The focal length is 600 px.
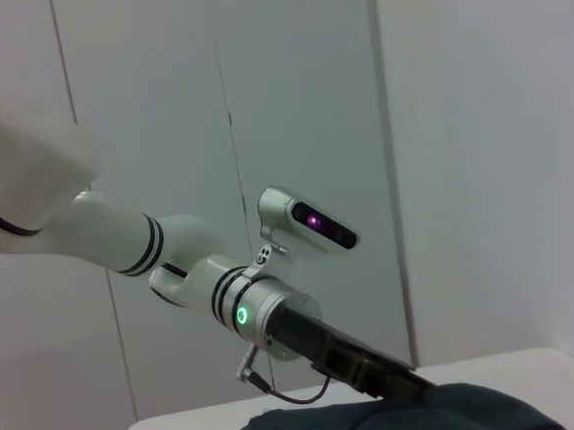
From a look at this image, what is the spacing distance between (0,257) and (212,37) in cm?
75.7

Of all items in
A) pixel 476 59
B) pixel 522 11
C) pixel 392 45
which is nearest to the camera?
pixel 522 11

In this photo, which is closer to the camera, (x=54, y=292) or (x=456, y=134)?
(x=456, y=134)

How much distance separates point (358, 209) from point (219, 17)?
1.871 feet

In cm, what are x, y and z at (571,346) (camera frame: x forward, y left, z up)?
(81.0, -38.2, -17.6)

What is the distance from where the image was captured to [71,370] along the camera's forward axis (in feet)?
5.18

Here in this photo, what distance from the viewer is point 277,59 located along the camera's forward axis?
1.45 meters

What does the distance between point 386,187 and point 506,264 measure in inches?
23.34

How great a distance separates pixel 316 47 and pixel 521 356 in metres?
0.88

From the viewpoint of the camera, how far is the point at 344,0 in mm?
1432

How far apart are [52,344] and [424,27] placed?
118.3cm

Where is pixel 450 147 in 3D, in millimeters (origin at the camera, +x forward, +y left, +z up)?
(1079, -292, 121)

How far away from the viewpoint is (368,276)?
1.55 meters

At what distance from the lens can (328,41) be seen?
144.7 centimetres

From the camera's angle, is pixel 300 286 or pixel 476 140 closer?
pixel 476 140

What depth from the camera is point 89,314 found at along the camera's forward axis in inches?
61.31

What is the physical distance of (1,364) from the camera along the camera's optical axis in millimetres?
1567

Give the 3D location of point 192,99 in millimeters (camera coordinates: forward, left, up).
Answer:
(1463, 229, 279)

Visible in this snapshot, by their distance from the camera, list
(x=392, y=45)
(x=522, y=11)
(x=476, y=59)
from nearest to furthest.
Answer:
(x=522, y=11) < (x=476, y=59) < (x=392, y=45)

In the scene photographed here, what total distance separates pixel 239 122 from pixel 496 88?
0.73 metres

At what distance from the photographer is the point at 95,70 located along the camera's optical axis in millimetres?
1445

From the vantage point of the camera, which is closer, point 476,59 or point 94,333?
point 476,59

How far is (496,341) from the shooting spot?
3.444 feet
